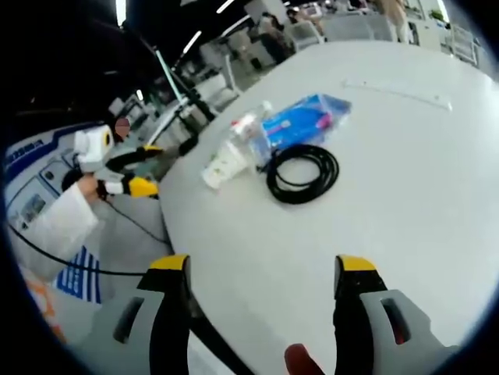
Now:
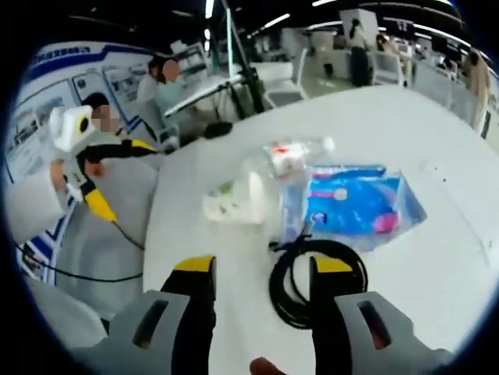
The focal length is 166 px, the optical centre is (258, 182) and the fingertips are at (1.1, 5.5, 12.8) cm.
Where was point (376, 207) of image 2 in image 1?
[313, 117]
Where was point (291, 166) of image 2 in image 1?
[250, 129]
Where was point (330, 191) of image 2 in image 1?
[278, 125]
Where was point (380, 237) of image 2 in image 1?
[325, 130]
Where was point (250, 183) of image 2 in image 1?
[229, 146]
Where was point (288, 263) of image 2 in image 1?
[274, 173]
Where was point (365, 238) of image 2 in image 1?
[316, 136]
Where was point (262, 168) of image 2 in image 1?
[232, 140]
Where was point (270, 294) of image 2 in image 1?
[273, 194]
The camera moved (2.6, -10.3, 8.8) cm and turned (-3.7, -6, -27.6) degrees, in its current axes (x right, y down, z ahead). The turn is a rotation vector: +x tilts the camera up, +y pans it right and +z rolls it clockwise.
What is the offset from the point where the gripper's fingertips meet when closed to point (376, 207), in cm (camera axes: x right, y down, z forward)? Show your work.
Same point in image 1: (313, 117)
Lens distortion: too large to triangulate
Depth ≈ 17.2 cm
Right of the camera ≈ 15.2 cm
Down from the camera ≈ 3.2 cm
Offset = (right, down, depth) − fingertips = (15.2, 3.2, 17.2) − (1.1, 5.5, 12.8) = (14.1, -2.3, 4.4) cm
Between the fingers? no
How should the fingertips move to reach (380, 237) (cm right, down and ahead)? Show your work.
Same point in image 1: (325, 130)
Lens distortion: too large to triangulate
Depth ≈ 15.9 cm
Right of the camera ≈ 15.2 cm
Down from the camera ≈ 6.8 cm
Offset = (right, down, depth) − fingertips = (15.2, 6.8, 15.9) − (1.1, 5.5, 12.8) = (14.1, 1.3, 3.1) cm
Between the fingers? no
